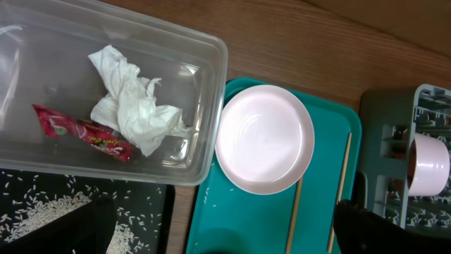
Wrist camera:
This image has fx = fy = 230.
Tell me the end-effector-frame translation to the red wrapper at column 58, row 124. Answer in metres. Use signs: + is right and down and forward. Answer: [-0.223, 0.056, 0.200]
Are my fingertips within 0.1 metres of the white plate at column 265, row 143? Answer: no
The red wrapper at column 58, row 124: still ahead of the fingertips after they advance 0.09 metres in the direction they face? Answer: yes
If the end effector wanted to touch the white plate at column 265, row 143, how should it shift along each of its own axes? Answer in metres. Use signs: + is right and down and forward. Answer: [0.068, 0.132, 0.284]
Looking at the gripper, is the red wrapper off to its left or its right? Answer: left
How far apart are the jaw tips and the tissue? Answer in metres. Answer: 0.250
